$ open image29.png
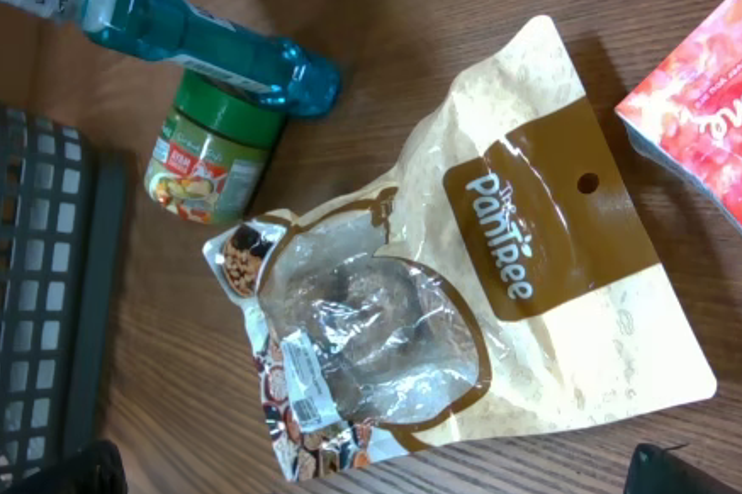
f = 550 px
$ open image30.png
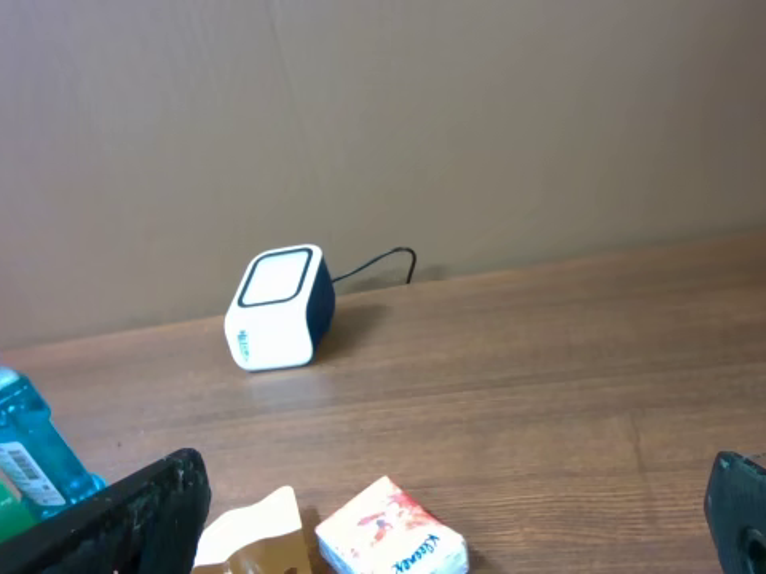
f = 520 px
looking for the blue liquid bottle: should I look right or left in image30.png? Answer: Left
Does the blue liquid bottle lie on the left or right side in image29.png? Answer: Left
